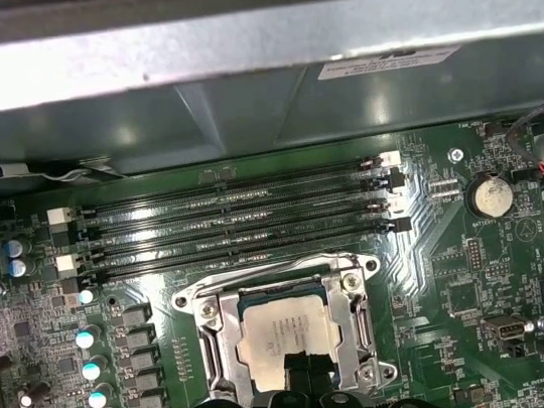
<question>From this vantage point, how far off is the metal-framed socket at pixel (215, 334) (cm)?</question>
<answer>Looks like 19.1cm.</answer>
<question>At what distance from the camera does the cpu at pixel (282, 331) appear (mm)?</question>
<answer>About 189mm from the camera.</answer>
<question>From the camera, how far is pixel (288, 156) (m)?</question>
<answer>I'd estimate 0.195m.</answer>
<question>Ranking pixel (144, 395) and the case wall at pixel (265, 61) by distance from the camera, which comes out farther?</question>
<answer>Pixel (144, 395) is further away.</answer>
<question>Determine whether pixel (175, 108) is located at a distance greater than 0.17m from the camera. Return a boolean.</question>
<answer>false</answer>
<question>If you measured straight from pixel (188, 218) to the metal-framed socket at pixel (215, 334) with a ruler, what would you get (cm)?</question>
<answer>roughly 5.8cm</answer>
